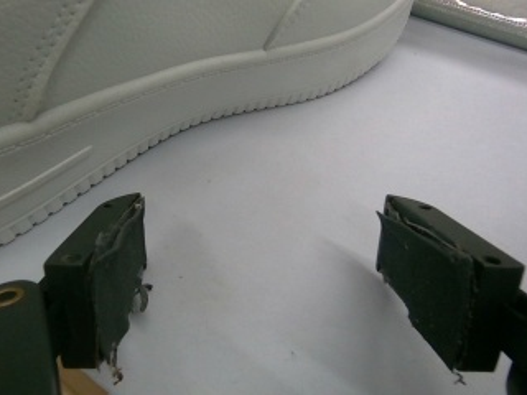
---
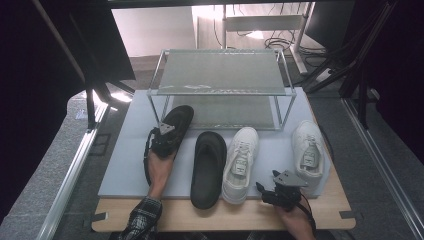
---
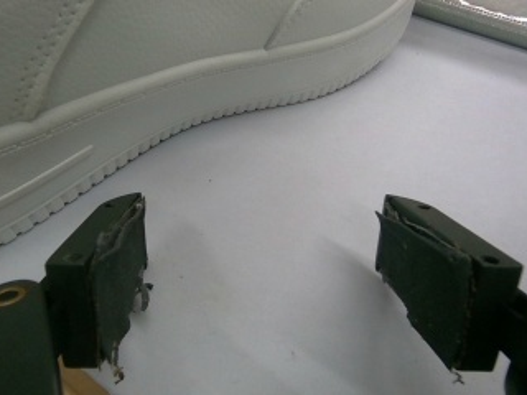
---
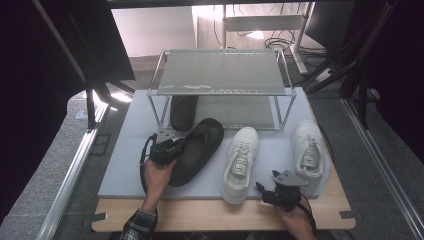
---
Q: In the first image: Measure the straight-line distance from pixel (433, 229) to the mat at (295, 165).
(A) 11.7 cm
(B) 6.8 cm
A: (B) 6.8 cm
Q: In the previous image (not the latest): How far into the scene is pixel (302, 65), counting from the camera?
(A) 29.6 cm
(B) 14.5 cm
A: (B) 14.5 cm
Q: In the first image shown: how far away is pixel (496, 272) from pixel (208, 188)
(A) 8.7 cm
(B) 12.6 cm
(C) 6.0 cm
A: (A) 8.7 cm
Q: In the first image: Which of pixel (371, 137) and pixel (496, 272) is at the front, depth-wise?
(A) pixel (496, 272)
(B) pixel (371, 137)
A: (A) pixel (496, 272)
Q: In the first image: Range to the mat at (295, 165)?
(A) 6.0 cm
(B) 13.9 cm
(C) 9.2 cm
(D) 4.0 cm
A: (B) 13.9 cm
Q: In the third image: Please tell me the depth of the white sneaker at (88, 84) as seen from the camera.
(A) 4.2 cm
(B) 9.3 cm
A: (B) 9.3 cm
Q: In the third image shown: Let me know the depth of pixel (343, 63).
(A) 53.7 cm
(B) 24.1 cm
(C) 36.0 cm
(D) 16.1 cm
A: (D) 16.1 cm
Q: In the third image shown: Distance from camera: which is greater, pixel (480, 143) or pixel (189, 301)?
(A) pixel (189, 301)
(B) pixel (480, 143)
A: (B) pixel (480, 143)
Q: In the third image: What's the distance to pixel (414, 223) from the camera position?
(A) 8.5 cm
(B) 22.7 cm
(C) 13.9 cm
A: (A) 8.5 cm
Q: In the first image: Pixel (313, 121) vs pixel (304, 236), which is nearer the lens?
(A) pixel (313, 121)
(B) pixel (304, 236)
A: (B) pixel (304, 236)
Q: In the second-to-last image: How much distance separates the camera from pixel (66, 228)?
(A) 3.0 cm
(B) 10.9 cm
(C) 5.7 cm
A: (B) 10.9 cm
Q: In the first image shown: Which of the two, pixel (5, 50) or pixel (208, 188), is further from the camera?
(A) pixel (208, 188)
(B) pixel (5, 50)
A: (A) pixel (208, 188)
